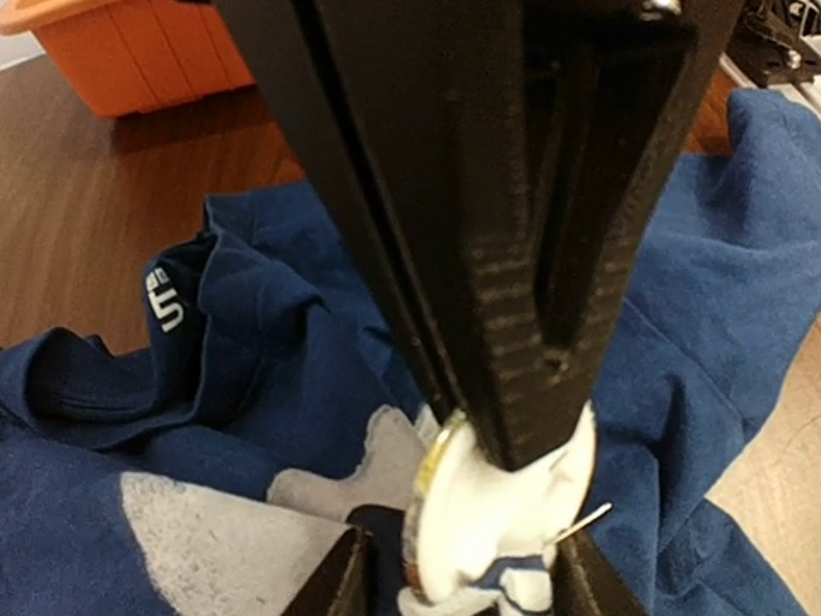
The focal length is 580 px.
With 40 mm more along my pointing direction, would I still be short of the clothing at [236, 435]? yep
How should I move, left or right, to get my gripper in line with the clothing at [236, 435]? left
